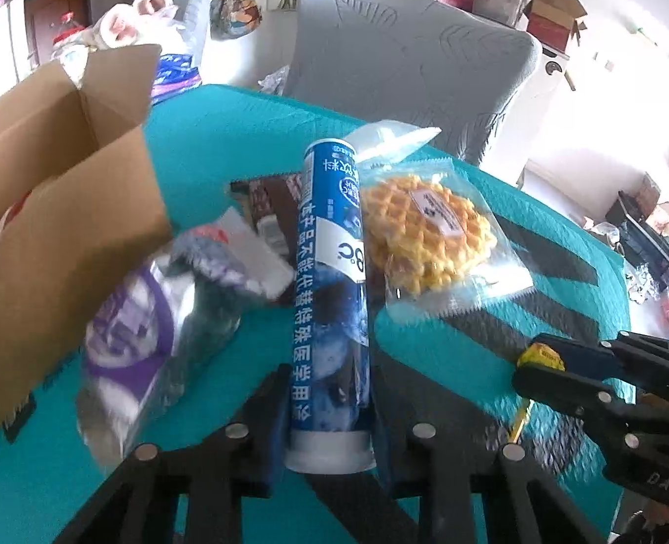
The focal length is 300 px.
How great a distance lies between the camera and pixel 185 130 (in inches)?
10.57

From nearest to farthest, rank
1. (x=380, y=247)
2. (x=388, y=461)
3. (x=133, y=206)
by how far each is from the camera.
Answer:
1. (x=388, y=461)
2. (x=133, y=206)
3. (x=380, y=247)

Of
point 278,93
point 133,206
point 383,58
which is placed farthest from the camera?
point 278,93

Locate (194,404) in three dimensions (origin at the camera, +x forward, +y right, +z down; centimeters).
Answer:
(11.1, -6.1, 5.6)

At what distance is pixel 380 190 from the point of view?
0.177 m

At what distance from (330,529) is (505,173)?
1693mm

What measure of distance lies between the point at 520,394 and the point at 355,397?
0.090 meters

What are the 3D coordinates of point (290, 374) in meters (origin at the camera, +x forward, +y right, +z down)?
(0.100, -0.015, 0.036)

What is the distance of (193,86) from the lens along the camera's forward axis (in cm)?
37.9

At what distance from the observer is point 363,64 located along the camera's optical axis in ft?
1.418

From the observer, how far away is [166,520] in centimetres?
4.6

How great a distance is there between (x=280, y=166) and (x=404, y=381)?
18.6 cm

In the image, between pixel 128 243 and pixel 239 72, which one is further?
pixel 239 72

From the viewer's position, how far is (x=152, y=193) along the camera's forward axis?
0.119 meters

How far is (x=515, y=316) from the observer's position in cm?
16.1

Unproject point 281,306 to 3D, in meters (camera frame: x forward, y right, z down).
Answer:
(0.146, -0.026, 0.017)

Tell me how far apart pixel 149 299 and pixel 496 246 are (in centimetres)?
18.4

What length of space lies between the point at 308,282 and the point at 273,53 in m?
2.285

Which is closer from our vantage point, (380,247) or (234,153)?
(380,247)

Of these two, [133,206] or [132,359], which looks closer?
[132,359]

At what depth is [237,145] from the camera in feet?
0.820

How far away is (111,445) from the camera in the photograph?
71 mm

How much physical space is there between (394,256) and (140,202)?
0.419 feet
